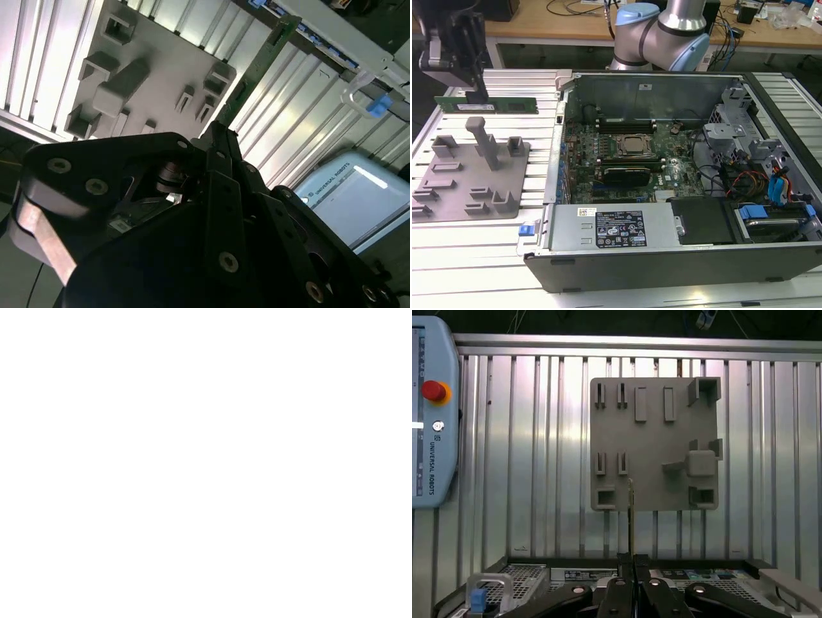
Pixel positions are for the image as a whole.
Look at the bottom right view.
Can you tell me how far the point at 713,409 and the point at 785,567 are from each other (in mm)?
285

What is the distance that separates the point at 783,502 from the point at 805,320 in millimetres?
1376

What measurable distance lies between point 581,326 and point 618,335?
0.192 meters

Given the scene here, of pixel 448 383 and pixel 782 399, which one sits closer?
pixel 448 383

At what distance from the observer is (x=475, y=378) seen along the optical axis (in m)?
0.420

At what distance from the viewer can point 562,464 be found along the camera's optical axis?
0.417m

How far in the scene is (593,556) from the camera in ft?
1.348

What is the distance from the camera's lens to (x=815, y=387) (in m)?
0.429

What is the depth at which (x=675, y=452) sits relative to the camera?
0.412m

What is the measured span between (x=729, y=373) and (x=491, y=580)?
1.508 ft

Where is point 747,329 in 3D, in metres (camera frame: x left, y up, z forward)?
(-0.675, 0.706, 1.283)

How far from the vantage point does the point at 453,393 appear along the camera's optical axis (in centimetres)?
38.5

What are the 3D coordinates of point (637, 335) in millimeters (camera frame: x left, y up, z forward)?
(-107, 662, 1270)

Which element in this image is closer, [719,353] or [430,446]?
[430,446]

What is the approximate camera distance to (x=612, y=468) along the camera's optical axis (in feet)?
1.344

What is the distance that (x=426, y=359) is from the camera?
384mm

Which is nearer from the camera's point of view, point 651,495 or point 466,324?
point 651,495

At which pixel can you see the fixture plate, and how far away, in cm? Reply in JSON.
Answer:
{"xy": [655, 419], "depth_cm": 41.3}
